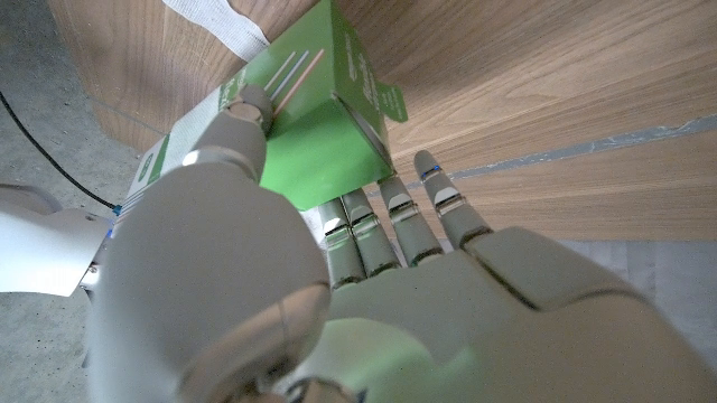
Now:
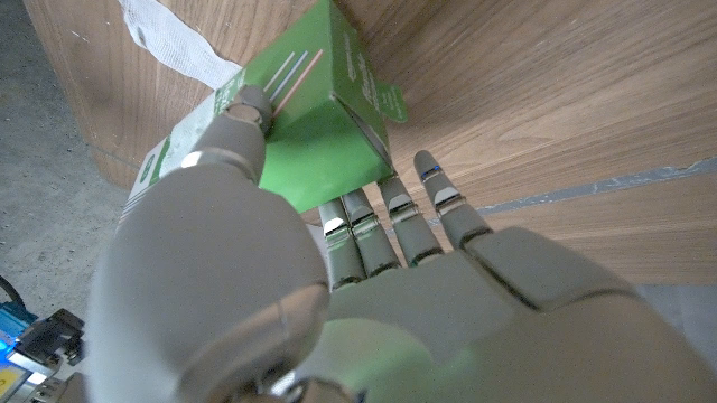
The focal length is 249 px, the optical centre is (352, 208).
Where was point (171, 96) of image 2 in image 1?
[179, 46]
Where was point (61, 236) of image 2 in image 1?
[70, 191]
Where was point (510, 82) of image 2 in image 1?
[523, 37]
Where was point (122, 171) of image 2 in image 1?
[125, 127]
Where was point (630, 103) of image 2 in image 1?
[635, 61]
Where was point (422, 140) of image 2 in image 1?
[432, 97]
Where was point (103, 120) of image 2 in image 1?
[106, 71]
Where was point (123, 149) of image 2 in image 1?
[127, 103]
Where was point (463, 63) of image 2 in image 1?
[479, 16]
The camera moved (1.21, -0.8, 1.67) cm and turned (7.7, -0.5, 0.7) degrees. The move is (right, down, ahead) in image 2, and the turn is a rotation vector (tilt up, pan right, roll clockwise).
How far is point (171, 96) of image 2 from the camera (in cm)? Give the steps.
In image 1: (179, 46)
Lens distortion: small, but non-square pixels can throw off triangulation
Depth by eye ≈ 28.4 cm
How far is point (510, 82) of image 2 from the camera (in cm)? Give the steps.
In image 1: (523, 37)
Lens distortion: small, but non-square pixels can throw off triangulation
Depth by eye ≈ 17.4 cm
